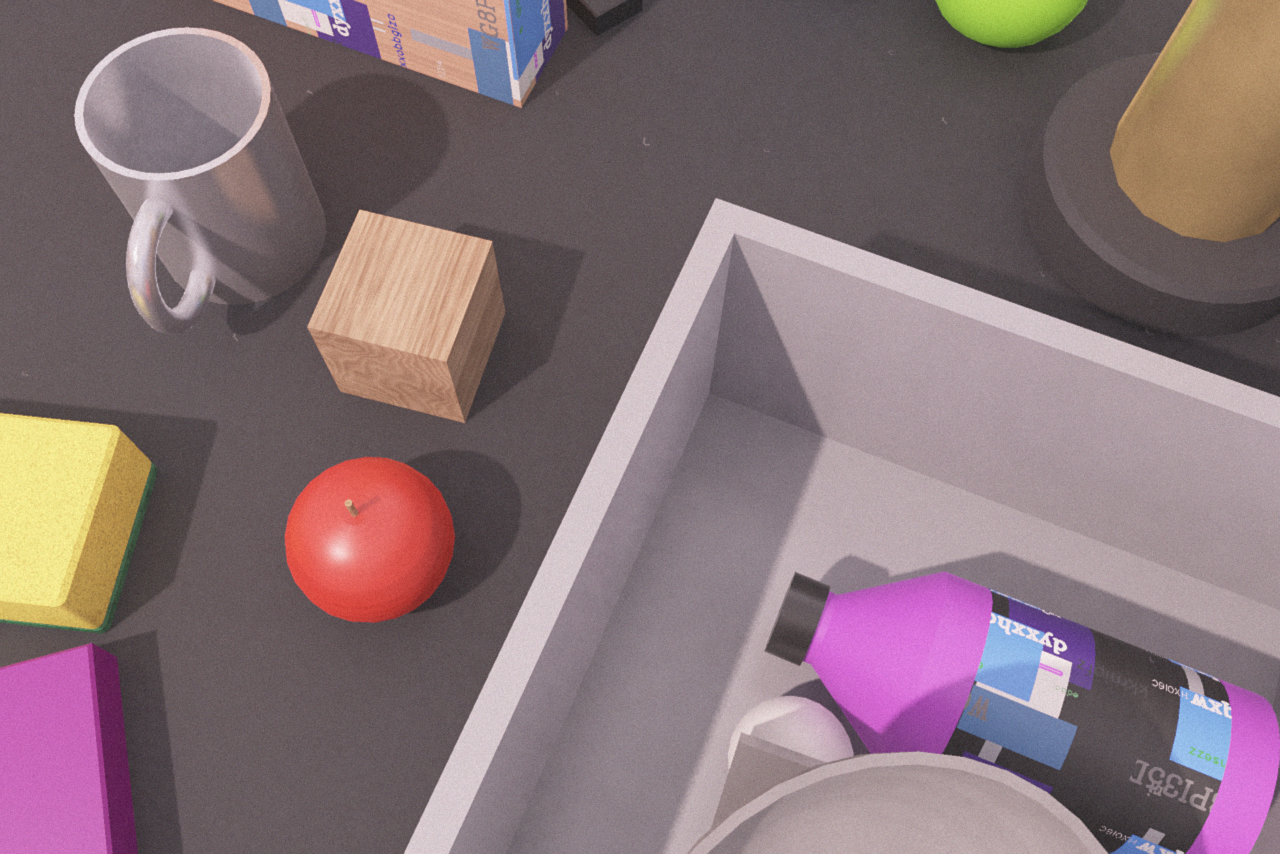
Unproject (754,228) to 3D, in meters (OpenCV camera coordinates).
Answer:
(0.037, -0.064, 0.367)

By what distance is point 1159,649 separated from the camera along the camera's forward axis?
1.414 ft

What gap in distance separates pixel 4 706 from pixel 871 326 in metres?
0.33

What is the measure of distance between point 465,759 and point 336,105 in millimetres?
349

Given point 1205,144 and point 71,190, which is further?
point 71,190

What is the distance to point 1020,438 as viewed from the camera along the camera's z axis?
1.329ft

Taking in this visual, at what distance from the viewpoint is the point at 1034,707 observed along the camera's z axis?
1.163 feet

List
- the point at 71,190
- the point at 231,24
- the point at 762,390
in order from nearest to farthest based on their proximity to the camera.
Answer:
1. the point at 762,390
2. the point at 71,190
3. the point at 231,24

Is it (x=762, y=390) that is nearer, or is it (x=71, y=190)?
(x=762, y=390)

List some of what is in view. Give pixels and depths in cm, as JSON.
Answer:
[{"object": "mug", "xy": [216, 207], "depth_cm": 43.1}, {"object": "bottle", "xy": [1043, 708], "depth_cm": 35.4}]

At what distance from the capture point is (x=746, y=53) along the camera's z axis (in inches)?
21.71

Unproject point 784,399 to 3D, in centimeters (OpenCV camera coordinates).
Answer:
(5.7, -1.1, 45.1)

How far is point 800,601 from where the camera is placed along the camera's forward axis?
38.6cm

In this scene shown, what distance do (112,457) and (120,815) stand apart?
12.6 cm

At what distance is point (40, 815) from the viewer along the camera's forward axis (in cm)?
38.1

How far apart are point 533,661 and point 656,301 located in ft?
0.73

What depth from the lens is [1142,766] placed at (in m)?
0.35

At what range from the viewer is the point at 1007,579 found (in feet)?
1.45
